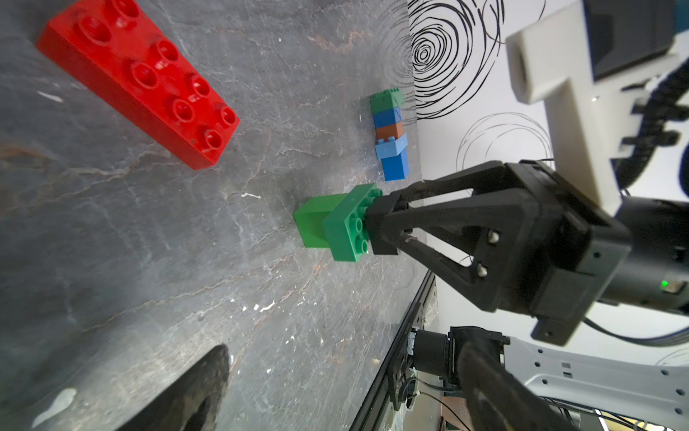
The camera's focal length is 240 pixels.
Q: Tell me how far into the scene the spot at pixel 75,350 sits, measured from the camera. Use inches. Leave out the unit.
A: 3.6
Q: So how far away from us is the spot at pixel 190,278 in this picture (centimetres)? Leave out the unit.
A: 12.7
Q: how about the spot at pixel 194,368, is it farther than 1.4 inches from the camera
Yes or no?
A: Yes
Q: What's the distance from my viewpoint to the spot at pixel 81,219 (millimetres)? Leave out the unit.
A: 93
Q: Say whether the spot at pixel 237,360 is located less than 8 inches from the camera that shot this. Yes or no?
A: Yes
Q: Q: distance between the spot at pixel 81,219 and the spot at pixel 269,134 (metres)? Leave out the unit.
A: 0.114
